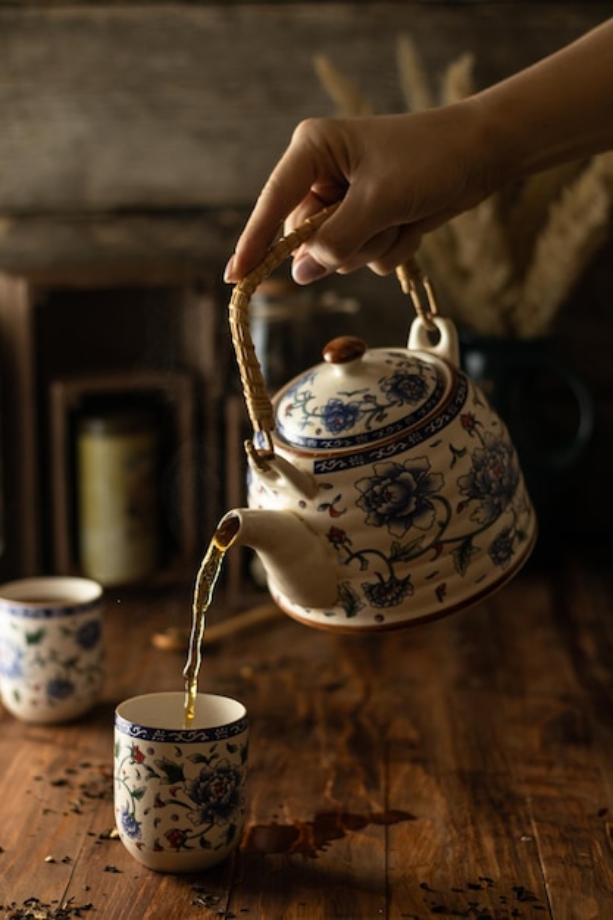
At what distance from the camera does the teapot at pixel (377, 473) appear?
91.2 cm

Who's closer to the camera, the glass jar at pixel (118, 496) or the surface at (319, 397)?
the surface at (319, 397)

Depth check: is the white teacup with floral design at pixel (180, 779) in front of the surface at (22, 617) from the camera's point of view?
yes

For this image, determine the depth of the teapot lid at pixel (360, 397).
93.9 cm

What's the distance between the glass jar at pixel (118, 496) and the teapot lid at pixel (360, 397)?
60.7 cm

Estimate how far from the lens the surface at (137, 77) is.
162.3 cm

